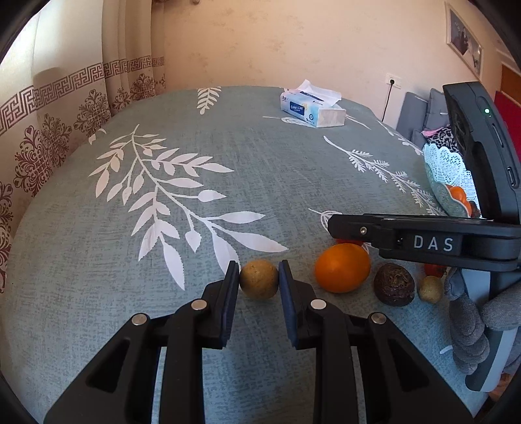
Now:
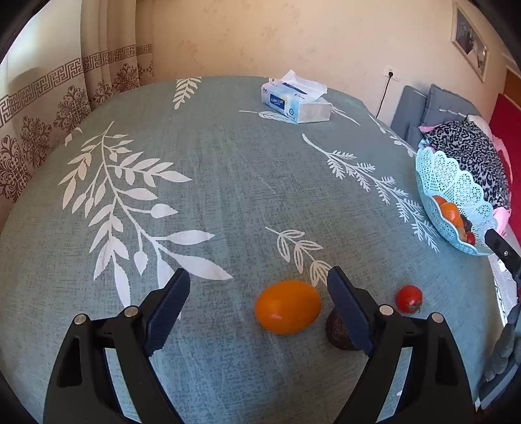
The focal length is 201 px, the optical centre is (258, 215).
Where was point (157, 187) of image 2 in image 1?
[200, 176]
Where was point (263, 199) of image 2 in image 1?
[302, 187]
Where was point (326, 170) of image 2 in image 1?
[349, 165]
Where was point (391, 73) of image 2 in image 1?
[392, 81]
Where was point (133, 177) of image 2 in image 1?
[172, 169]
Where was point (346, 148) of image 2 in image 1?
[363, 148]
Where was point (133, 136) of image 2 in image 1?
[164, 135]
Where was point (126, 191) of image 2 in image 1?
[167, 181]
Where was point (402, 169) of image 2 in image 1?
[412, 165]
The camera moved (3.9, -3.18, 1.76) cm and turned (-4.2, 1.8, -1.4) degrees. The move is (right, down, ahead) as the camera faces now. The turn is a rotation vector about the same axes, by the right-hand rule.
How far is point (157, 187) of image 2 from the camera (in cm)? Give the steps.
In image 1: (200, 176)
Lens distortion: too large to triangulate
Depth ≈ 20.2 cm
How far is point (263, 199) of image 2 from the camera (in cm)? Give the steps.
In image 1: (302, 187)
Lens distortion: small
With the camera's turn undone = (302, 187) rotated by (4.2, -1.8, 1.4) degrees = (297, 173)
Disparity in x = 297 − 263 = 34 px
Pixels from centre = 297 − 258 = 39 px
Depth = (focal length × move right − pixels from centre × move ahead) ÷ disparity = (201 × 3.9 − 39 × 1.76) ÷ 34 = (783.9 − 68.64) ÷ 34 = 715.26 ÷ 34 = 21.0 cm
